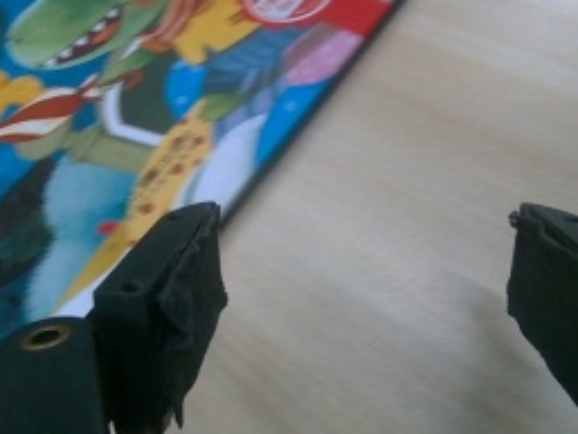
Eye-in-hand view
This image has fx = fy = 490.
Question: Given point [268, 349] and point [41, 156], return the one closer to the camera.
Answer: point [268, 349]

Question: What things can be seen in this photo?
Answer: Gripper fingers, a colourful illustrated item, a pale wooden surface

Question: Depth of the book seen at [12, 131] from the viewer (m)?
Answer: around 0.175 m

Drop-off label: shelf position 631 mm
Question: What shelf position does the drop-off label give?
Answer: The label gives a shelf position of 631 mm.

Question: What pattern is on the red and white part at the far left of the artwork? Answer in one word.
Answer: Stripes

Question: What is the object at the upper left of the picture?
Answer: A flat item with colourful cartoon artwork

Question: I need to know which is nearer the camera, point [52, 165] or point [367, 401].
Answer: point [367, 401]

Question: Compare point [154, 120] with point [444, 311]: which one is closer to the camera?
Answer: point [444, 311]

